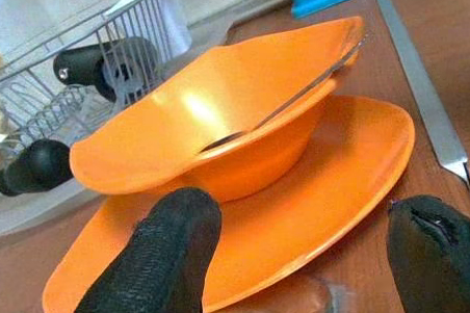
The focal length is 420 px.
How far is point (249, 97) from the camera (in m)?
0.33
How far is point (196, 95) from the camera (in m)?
0.34
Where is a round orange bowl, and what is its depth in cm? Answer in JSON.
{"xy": [206, 123], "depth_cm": 33.2}
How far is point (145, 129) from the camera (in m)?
0.32
